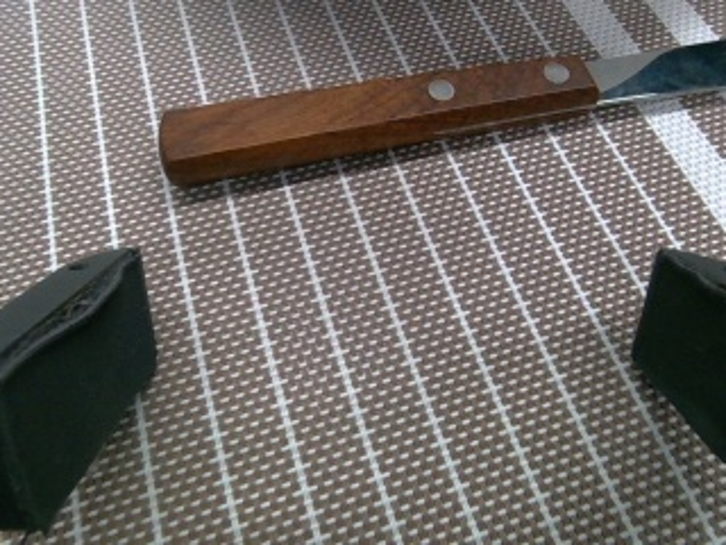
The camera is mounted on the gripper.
Q: The surface at (x=32, y=244) — depth? Report lengths in cm.
A: About 10.4 centimetres
Q: Tell me how far into the scene the surface at (x=139, y=450) sits, measured from the camera. Report lengths in cm.
A: About 8.8 centimetres
Q: Kindly provide the distance between the surface at (x=103, y=57) and the surface at (x=32, y=244). Report lengths in cm.
A: About 5.4 centimetres
Q: Which object lies further away from the lens, the surface at (x=146, y=428) or the surface at (x=103, y=57)?
A: The surface at (x=103, y=57)
Q: Find the distance between the surface at (x=538, y=482) and the camera. Report lengths in cm.
A: About 8.7 centimetres
Q: Give me the range from the camera to the surface at (x=5, y=94). Report lengths in cm.
A: About 12.0 centimetres
